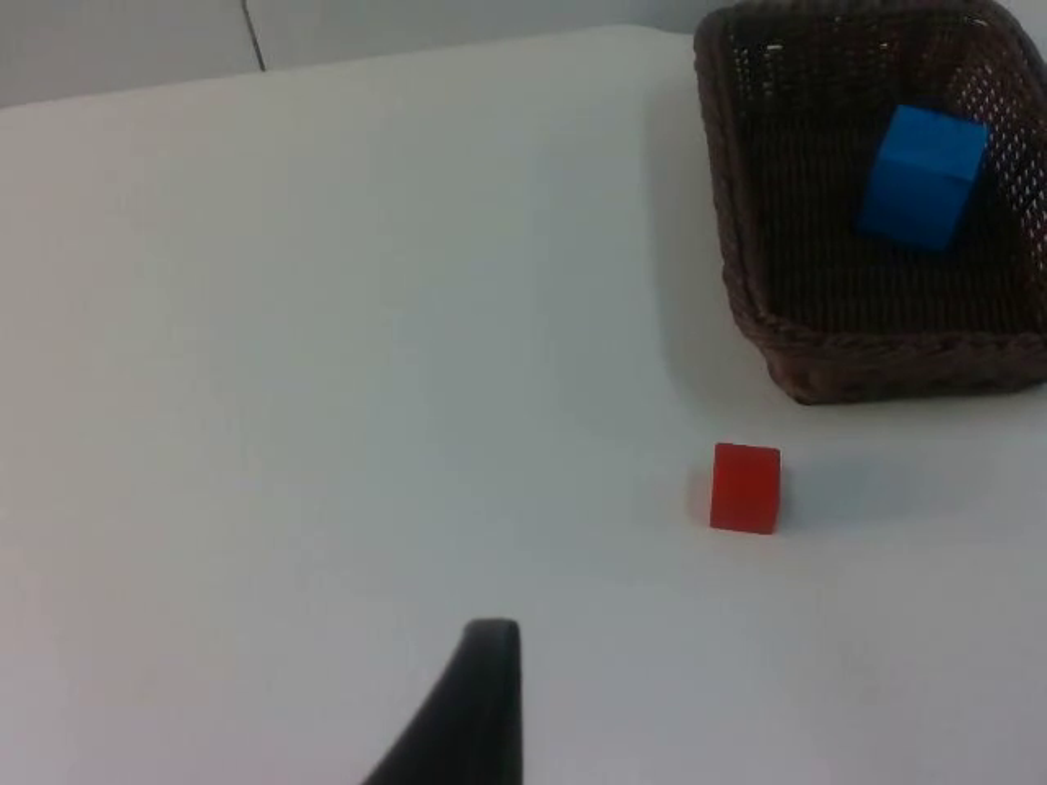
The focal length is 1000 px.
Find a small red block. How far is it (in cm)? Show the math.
Position in the image: (746, 473)
Edges: (743, 532), (749, 447)
Span in pixels = sqrt((749 - 743)**2 + (532 - 447)**2) = 85 px
Real span ~ 3.9 cm
Depth = focal length * real span / span in pixels = 1000 * 3.9 / 85 = 45.9 cm
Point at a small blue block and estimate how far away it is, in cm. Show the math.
Position in the image: (928, 159)
Edges: (905, 242), (942, 115)
Span in pixels = sqrt((942 - 905)**2 + (242 - 115)**2) = 132 px
Real span ~ 6.8 cm
Depth = focal length * real span / span in pixels = 1000 * 6.8 / 132 = 51.5 cm
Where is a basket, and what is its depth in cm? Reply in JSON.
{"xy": [856, 318], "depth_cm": 52.8}
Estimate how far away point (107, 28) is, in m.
0.669
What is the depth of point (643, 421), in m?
0.506
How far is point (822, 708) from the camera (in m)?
0.407
